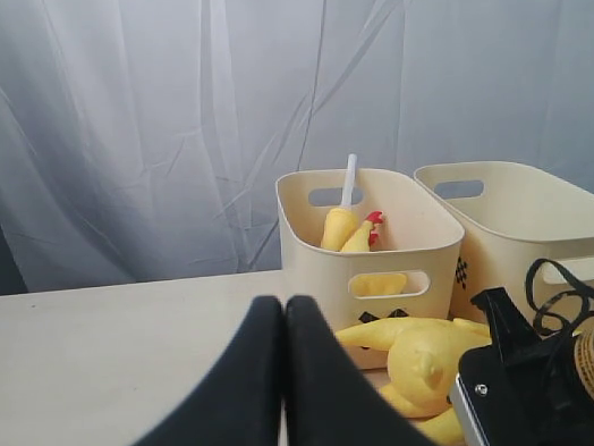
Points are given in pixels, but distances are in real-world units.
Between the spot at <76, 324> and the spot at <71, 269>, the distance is 39.7 centimeters.
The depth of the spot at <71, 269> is 103.5 centimeters.
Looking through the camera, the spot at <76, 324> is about 67.1 centimeters away.
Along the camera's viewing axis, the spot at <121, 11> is 75.8 centimeters out.
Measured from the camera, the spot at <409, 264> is 53.5 centimeters away.
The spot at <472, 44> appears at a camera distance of 86.3 centimeters.
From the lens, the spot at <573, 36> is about 89.0 centimeters away.
